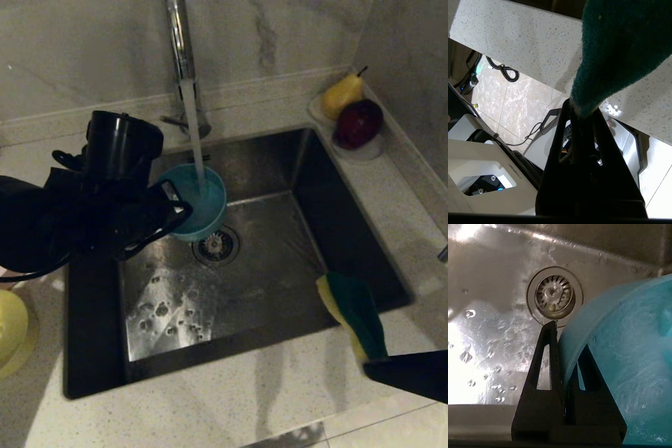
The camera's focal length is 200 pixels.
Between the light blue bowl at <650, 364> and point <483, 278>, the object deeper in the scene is point <483, 278>.
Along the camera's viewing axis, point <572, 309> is 39 centimetres out.
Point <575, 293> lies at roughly 39 centimetres from the camera.
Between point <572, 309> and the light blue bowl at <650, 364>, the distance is 25 centimetres.
